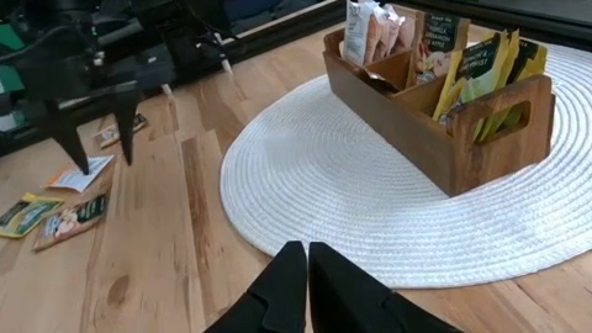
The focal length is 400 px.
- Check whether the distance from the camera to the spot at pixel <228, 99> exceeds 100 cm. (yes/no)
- no
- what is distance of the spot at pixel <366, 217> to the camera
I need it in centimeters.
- around 29.4 cm
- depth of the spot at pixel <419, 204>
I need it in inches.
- around 11.5 in
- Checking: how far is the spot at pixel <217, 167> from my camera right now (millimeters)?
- around 415 mm
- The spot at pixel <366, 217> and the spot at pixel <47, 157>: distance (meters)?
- around 0.508 m
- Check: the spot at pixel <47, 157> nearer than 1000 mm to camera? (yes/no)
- yes
